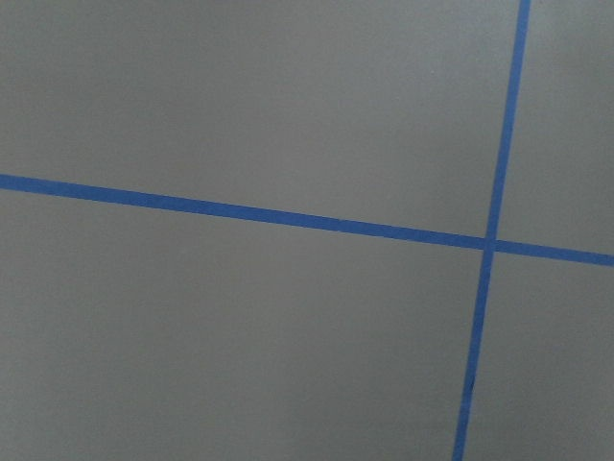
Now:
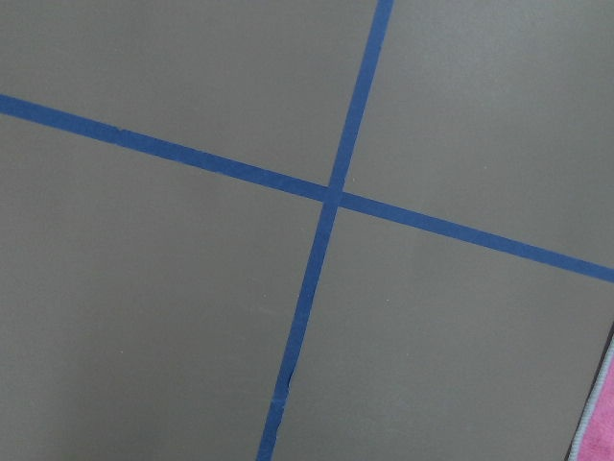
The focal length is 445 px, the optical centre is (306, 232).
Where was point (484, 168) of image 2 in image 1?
[596, 206]
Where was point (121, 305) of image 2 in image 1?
[350, 347]
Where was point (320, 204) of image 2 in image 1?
[481, 251]
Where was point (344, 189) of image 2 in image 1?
[497, 238]
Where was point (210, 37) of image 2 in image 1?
[394, 143]
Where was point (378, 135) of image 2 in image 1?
[517, 194]
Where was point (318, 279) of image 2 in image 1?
[484, 308]
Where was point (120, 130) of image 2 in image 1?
[339, 219]
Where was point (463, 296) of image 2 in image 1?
[592, 306]
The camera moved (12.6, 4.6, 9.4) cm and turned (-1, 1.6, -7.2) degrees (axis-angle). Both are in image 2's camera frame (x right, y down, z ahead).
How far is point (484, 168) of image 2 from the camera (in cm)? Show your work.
Match in image 1: (596, 206)
Lens distortion: small
With the camera's turn undone = (596, 206) rotated by (1, -1.6, 7.2) degrees = (580, 234)
Parallax in x = 580 - 484 = 96 px
Pixels from centre = 580 - 306 = 274 px
Depth = (focal length * move right - pixels from centre * move ahead) / parallax = (445 * 12.6 - 274 * 9.4) / 96 = (5607 - 2575.6) / 96 = 3031.4 / 96 = 31.6 cm
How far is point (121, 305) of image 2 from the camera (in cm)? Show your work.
Match in image 1: (350, 347)
Lens distortion: small
With the camera's turn undone = (350, 347) rotated by (1, -1.6, 7.2) degrees = (323, 342)
Parallax in x = 323 - 121 = 202 px
Pixels from centre = 323 - 306 = 17 px
Depth = (focal length * move right - pixels from centre * move ahead) / parallax = (445 * 12.6 - 17 * 9.4) / 202 = (5607 - 159.8) / 202 = 5447.2 / 202 = 27.0 cm
